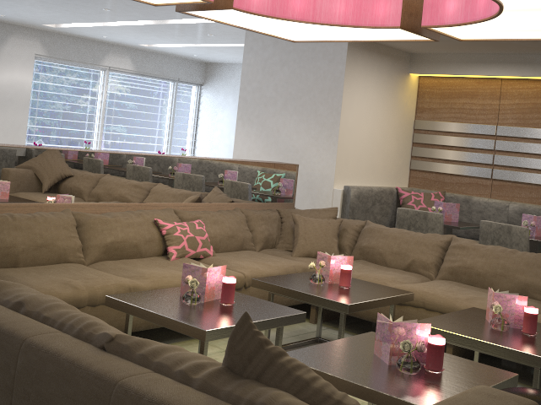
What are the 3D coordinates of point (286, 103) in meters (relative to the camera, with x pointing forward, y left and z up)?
(6.94, -0.15, 0.93)

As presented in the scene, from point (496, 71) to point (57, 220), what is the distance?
171 inches

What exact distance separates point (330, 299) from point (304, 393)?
2.19 meters

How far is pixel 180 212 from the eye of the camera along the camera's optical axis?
16.3ft

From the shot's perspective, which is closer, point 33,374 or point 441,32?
point 33,374

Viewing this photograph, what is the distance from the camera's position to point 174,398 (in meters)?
1.66

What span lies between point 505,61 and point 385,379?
4.78 m

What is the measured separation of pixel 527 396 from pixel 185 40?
900 cm

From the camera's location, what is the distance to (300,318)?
3520mm

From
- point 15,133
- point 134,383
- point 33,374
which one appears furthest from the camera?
point 15,133

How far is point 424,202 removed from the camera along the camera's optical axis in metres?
6.95

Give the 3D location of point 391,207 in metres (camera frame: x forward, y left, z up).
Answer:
(7.03, -1.13, -0.05)

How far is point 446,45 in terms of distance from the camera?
21.3 feet

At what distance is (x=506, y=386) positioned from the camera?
9.26 feet

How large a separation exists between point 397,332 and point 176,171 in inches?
105

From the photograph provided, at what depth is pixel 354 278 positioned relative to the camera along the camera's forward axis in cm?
483

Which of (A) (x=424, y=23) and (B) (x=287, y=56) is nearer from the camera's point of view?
(A) (x=424, y=23)

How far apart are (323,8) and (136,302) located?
203cm

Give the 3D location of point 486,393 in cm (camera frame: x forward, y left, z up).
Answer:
(192, -54, -47)

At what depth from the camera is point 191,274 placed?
3.57m

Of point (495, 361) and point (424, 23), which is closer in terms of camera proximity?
point (424, 23)

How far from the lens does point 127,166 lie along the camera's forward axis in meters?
4.83

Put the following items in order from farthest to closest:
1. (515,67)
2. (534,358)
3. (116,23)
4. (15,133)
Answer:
1. (15,133)
2. (116,23)
3. (515,67)
4. (534,358)
